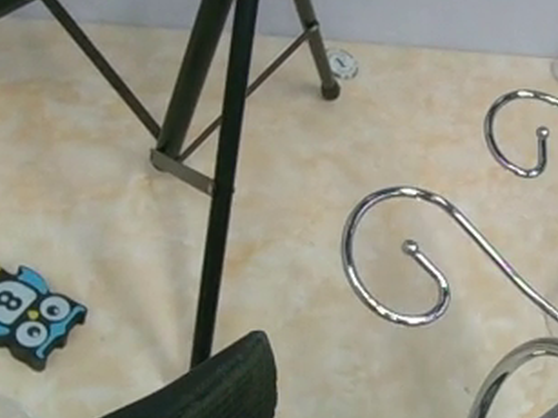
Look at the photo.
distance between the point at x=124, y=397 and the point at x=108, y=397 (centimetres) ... 1.0
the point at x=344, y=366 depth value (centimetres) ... 62.4
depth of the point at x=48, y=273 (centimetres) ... 60.2
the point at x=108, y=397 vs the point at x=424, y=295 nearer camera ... point at x=108, y=397
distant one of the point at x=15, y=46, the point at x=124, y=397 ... point at x=15, y=46
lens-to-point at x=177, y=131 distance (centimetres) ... 62.4
